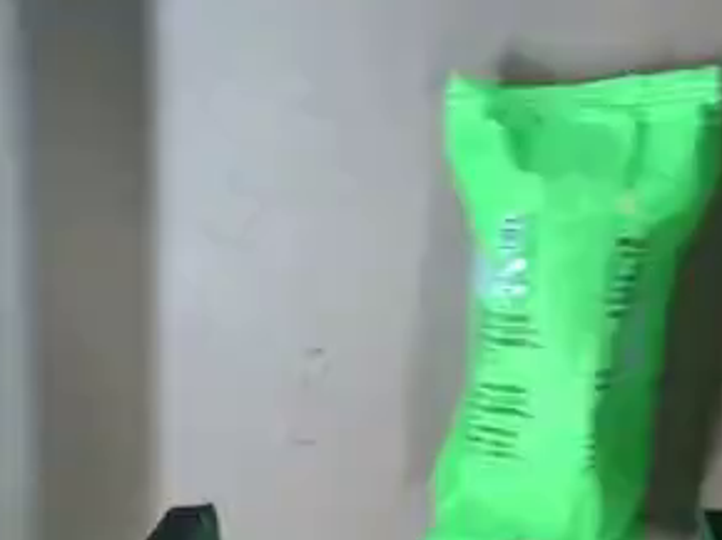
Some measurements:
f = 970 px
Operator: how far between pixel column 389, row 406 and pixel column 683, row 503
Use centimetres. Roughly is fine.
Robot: Around 8 cm
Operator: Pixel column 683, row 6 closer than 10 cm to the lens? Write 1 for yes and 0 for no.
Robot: 0
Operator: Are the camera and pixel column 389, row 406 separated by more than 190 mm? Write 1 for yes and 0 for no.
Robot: 1
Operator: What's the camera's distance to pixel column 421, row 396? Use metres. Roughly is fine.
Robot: Around 0.25 m
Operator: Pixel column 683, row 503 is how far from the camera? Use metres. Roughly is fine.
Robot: Around 0.24 m
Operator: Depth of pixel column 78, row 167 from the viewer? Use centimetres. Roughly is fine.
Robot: Around 27 cm
